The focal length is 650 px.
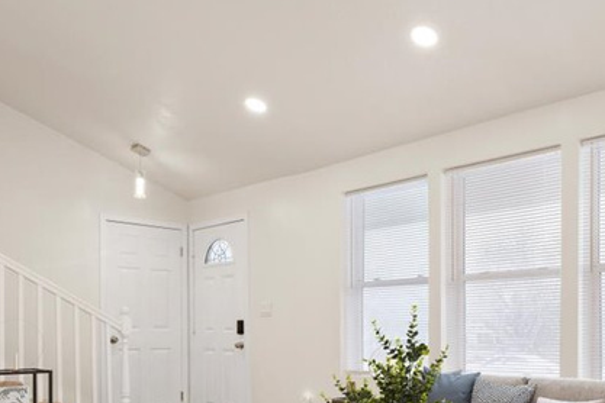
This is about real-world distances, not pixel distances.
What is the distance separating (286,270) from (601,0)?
149 inches

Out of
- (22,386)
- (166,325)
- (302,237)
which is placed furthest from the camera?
(166,325)

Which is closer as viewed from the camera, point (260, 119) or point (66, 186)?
point (260, 119)

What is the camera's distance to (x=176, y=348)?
7387 millimetres

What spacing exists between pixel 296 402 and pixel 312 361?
443 mm

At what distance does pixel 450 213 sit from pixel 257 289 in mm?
2389

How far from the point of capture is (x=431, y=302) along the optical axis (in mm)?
5038

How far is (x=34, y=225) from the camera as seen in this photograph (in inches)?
262

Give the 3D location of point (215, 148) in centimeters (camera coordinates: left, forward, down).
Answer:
(77, 641, -44)

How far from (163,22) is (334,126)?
58.4 inches

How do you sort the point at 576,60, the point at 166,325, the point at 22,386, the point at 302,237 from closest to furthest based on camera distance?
the point at 576,60 < the point at 22,386 < the point at 302,237 < the point at 166,325

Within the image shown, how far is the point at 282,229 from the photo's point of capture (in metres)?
6.49

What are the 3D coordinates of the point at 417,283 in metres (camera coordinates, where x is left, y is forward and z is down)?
(-0.97, 5.26, 0.70)

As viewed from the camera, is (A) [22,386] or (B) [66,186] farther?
(B) [66,186]

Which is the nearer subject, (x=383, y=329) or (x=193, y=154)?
(x=383, y=329)

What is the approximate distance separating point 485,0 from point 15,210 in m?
4.83

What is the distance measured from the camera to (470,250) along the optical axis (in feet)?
16.3

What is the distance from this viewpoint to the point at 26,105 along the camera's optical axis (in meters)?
6.62

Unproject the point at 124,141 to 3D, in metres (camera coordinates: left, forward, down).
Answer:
(1.70, 6.84, -0.52)

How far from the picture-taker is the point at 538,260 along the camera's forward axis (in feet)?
14.6

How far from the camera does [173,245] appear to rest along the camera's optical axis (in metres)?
7.65

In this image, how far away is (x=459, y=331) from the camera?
4919mm

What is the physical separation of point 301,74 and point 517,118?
158 centimetres
